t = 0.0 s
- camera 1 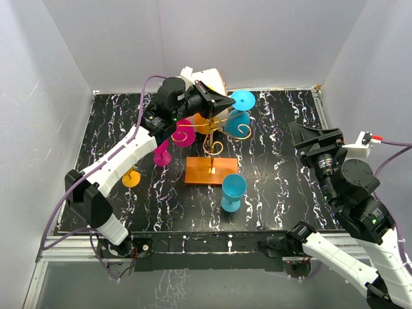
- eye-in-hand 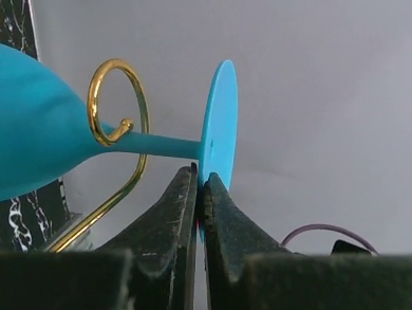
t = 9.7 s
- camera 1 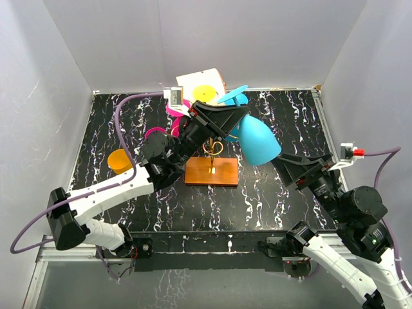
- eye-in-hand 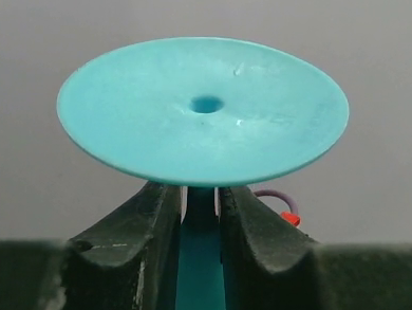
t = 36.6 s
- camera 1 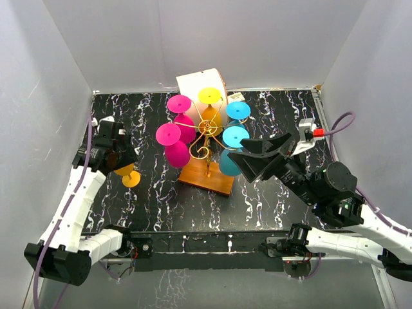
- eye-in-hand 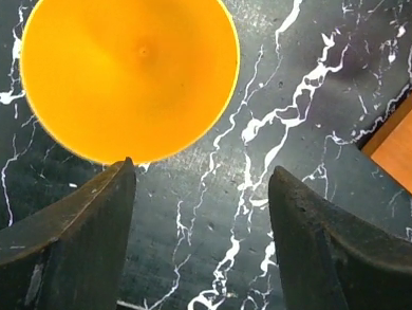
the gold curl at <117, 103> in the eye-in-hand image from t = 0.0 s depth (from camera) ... 27.0 in
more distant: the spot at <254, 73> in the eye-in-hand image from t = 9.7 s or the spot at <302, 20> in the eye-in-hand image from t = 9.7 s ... the spot at <302, 20> in the eye-in-hand image from t = 9.7 s
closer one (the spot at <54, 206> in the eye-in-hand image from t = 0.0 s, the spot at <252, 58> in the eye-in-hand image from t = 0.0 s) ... the spot at <252, 58> in the eye-in-hand image from t = 0.0 s
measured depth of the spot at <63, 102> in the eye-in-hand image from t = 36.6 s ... 6.9 in
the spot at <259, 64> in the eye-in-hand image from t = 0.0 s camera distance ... 23.8 in
